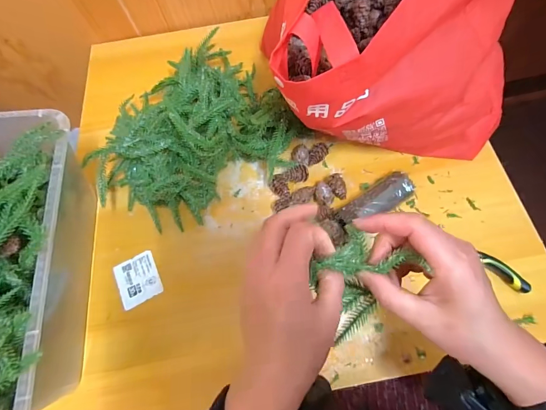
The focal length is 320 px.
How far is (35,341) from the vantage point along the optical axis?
10.49 inches

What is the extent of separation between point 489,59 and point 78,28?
30.51 inches

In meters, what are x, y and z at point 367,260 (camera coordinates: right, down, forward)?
(0.073, 0.041, 0.246)

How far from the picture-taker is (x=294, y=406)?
22.1 centimetres

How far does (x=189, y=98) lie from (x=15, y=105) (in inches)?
20.34

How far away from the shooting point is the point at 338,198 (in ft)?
1.403

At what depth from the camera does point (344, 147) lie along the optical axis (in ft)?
1.511

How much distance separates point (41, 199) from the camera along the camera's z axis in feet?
1.016

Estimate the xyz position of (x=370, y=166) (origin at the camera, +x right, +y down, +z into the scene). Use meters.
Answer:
(0.138, -0.055, 0.447)

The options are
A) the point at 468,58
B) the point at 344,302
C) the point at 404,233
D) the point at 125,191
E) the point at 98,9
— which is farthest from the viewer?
the point at 98,9

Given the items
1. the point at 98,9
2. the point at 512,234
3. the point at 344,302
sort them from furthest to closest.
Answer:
the point at 98,9
the point at 512,234
the point at 344,302

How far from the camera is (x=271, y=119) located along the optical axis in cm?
40.0

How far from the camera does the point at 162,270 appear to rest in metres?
0.421

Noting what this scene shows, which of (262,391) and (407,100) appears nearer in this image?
(262,391)

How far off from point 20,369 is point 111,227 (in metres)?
0.215

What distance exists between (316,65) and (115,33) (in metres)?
0.480

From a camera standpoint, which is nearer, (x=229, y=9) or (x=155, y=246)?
(x=155, y=246)

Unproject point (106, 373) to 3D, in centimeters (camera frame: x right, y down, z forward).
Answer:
(-18.5, 18.7, 38.5)

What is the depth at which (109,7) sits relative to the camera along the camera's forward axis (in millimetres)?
554

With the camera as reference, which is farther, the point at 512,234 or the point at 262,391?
the point at 512,234

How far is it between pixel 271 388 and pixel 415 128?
31.7cm

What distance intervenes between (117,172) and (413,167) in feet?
1.354

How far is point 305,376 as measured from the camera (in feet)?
0.714
